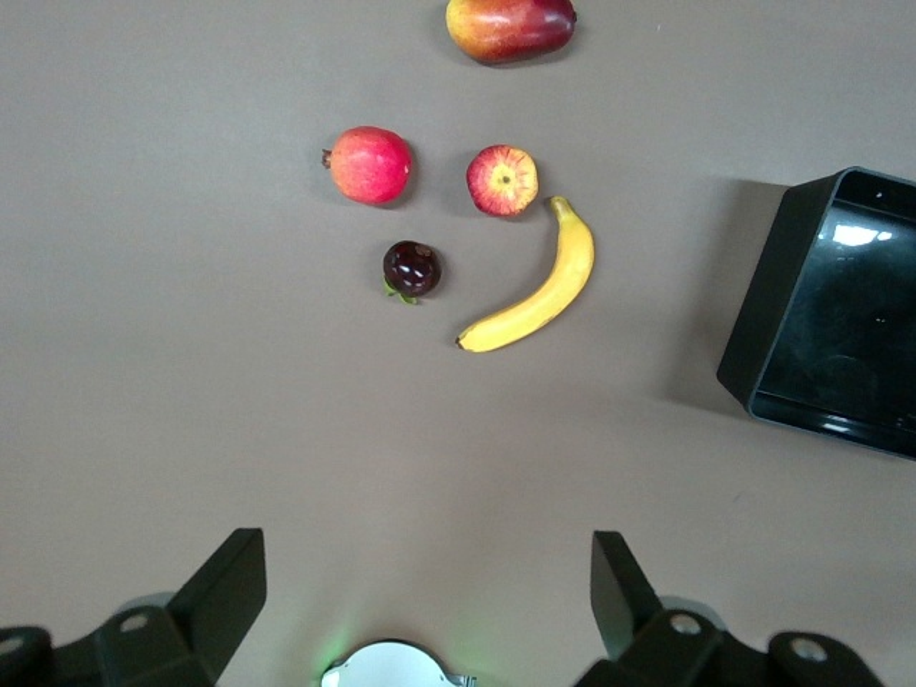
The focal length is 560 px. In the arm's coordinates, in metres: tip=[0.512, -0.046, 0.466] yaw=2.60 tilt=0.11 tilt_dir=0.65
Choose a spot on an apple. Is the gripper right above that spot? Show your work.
Apple: pixel (503, 179)
Going straight down, the gripper lands at: (469, 329)
Gap right in the image ~ 0.036 m
Gap up in the image ~ 0.150 m
Image right, in the arm's axes = (cos(yaw), sin(yaw)) = (cos(2.60), sin(2.60)) = (-0.857, 0.516)
Image up, in the arm's axes = (-sin(yaw), cos(yaw)) = (-0.516, -0.857)
Move = gap right * image right + gap up * image up = 0.036 * (-0.857, 0.516) + 0.150 * (-0.516, -0.857) = (-0.108, -0.110) m
New position = tip + move = (0.512, -0.046) + (-0.108, -0.110) = (0.404, -0.156) m
Length of the move = sqrt((-0.108)**2 + (-0.110)**2) = 0.154 m
Lined up (within 0.02 m)? 0.154 >= 0.02, so no
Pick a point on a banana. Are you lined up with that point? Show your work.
Banana: pixel (560, 288)
Going straight down, the gripper lands at: (469, 329)
Gap right in the image ~ 0.095 m
Gap up in the image ~ 0.043 m
Image right, in the arm's axes = (cos(yaw), sin(yaw)) = (cos(2.60), sin(2.60)) = (-0.857, 0.516)
Image up, in the arm's axes = (-sin(yaw), cos(yaw)) = (-0.516, -0.857)
Move = gap right * image right + gap up * image up = 0.095 * (-0.857, 0.516) + 0.043 * (-0.516, -0.857) = (-0.104, 0.012) m
New position = tip + move = (0.512, -0.046) + (-0.104, 0.012) = (0.408, -0.034) m
Length of the move = sqrt((-0.104)**2 + 0.012**2) = 0.105 m
Lined up (within 0.02 m)? 0.105 >= 0.02, so no
